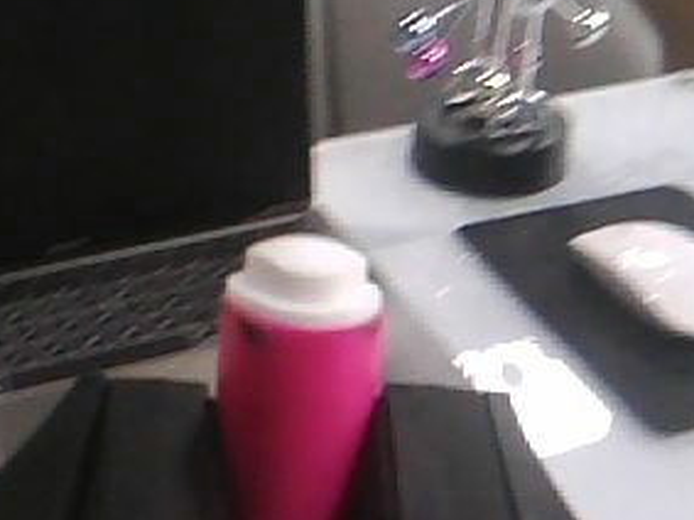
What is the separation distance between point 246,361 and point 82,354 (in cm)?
50.1

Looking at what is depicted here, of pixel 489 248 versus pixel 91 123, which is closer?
pixel 91 123

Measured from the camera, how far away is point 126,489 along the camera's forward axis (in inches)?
3.85

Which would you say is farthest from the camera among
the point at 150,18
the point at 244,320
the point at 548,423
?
the point at 150,18

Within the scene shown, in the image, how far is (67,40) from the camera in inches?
24.45

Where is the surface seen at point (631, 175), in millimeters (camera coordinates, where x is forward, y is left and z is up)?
(799, -186, 56)

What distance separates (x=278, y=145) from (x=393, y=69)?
0.299 metres

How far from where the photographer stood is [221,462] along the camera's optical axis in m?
0.108

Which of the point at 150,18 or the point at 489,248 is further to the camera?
the point at 489,248

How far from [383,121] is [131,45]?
1.257ft

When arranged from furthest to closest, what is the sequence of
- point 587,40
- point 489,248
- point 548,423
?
point 587,40, point 489,248, point 548,423

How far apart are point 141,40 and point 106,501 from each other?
56.8 cm

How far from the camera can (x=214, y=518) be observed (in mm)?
97

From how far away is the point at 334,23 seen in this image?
3.323 feet

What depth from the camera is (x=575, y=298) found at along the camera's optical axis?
0.660 meters

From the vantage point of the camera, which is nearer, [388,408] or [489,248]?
[388,408]

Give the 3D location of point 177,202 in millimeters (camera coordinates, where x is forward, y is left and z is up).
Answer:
(682, 96, 33)

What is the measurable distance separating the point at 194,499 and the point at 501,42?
682mm

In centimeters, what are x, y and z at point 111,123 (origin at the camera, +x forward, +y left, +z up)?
(64.8, 12.8, 7.4)

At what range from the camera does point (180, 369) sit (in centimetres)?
58.5

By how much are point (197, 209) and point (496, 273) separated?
6.84 inches

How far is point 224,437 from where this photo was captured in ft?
0.362

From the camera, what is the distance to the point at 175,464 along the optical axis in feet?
0.335
